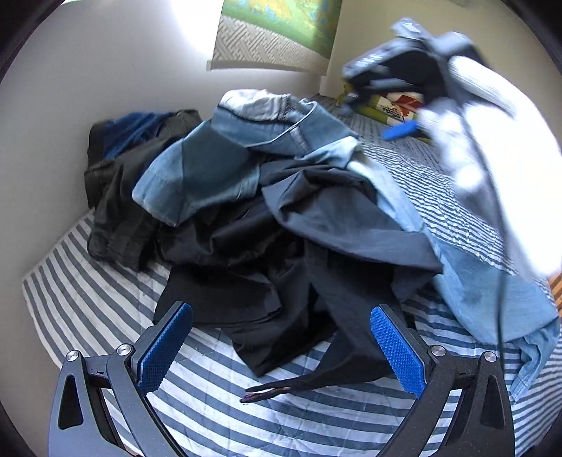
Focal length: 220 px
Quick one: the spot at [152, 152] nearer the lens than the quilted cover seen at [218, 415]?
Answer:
no
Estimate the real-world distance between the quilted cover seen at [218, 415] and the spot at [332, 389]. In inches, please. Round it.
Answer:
roughly 4 in
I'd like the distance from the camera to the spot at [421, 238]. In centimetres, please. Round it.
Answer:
roughly 16 cm
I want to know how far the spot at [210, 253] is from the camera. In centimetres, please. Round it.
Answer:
roughly 17 cm
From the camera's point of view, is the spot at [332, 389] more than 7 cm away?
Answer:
yes
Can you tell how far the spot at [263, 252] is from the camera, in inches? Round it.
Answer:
roughly 7 in
